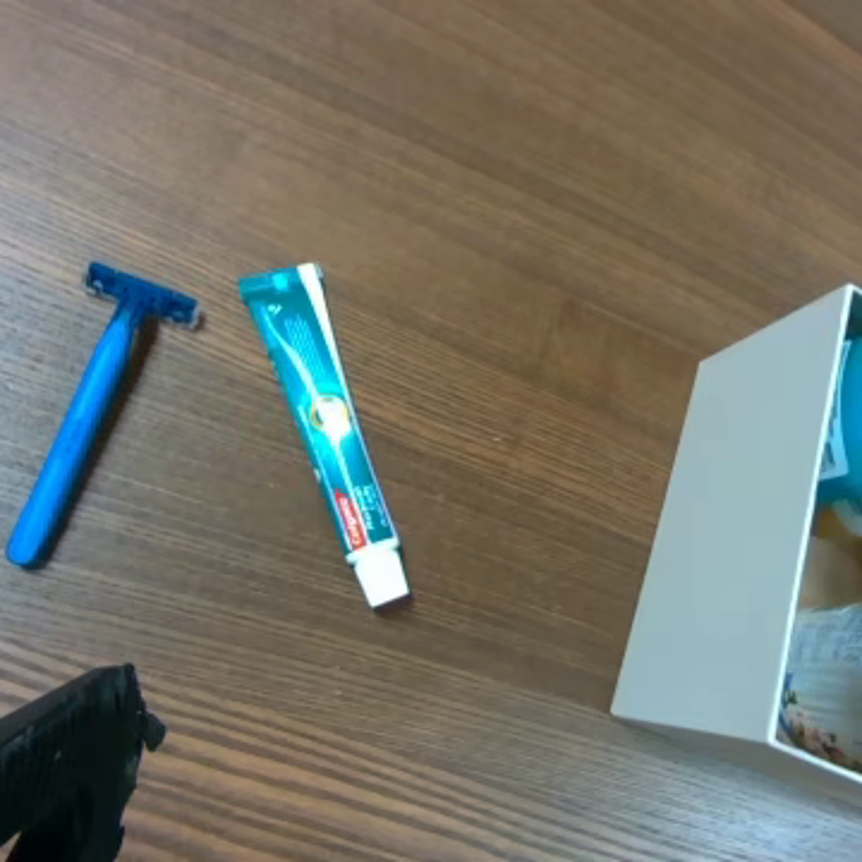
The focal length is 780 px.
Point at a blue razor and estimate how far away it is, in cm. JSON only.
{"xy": [147, 300], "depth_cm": 29.3}
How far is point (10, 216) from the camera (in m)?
0.292
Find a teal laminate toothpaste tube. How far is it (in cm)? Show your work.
Location: (286, 295)
Edges: (277, 272), (374, 606)
Size in pixels = √((374 - 277)² + (606 - 272)²) = 348 px
Actual size ≈ 14.1 cm
Depth = focal length · actual size / size in pixels = 780 · 14.1 / 348 = 31.6 cm
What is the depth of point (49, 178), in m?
0.301
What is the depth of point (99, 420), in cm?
27.7
